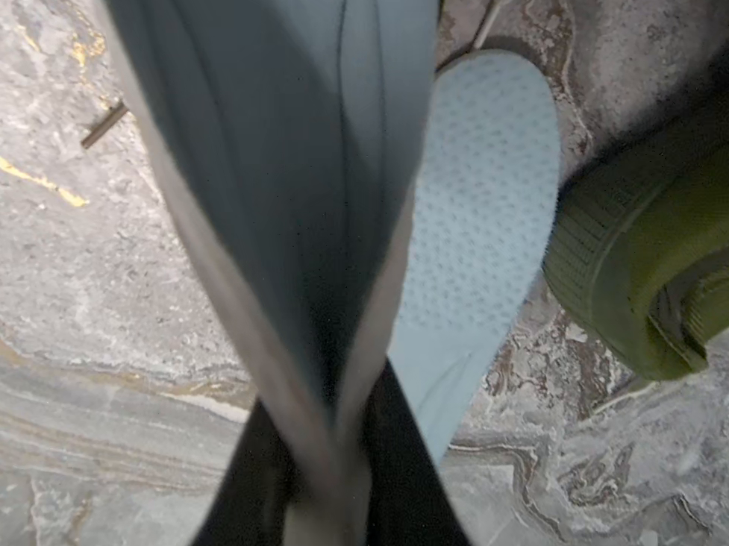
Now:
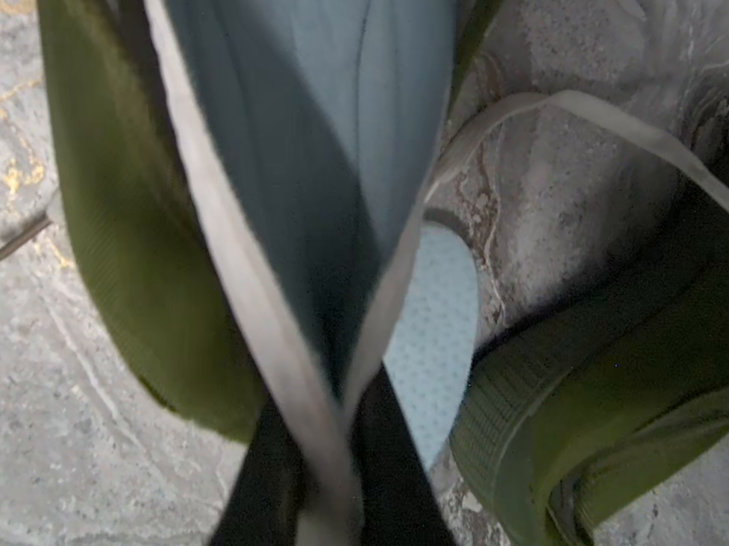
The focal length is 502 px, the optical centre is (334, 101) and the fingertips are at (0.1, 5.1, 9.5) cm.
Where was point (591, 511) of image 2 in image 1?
[703, 324]
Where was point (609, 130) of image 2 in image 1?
out of view
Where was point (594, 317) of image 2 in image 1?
[690, 133]
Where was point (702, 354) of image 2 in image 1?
out of view
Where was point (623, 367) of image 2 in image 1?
out of view
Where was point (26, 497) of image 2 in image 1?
[155, 334]
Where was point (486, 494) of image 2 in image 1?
[583, 314]
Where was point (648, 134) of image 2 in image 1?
out of view
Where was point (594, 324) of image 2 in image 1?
[690, 140]
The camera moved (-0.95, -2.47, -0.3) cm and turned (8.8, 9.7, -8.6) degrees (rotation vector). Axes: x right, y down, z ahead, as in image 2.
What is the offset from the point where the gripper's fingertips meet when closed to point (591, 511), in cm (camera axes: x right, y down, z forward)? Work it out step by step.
In image 1: (703, 324)
Lens distortion: small, but non-square pixels can throw off triangulation
Depth by eye ≈ 20.2 cm
Right of the camera ≈ 10.4 cm
Down from the camera ≈ 15.5 cm
From the fingertips = (right, down, depth) − fingertips = (10.4, 15.5, 20.2) − (0.1, 5.1, 9.5) = (10.3, 10.4, 10.7) cm
Between the fingers? no
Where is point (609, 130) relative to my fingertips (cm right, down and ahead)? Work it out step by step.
In image 1: out of view, so can't triangulate
Depth by eye ≈ 20.8 cm
Right of the camera = (x − centre x) × depth / focal length = (609 − 334) × 20.8 / 502 = 11.4 cm
Down from the camera = (y − centre y) × depth / focal length = (130 − 101) × 20.8 / 502 = 1.2 cm
From the fingertips = (right, down, depth) − fingertips = (11.4, 1.2, 20.8) − (0.1, 5.1, 9.5) = (11.3, -3.9, 11.3) cm
Between the fingers? no
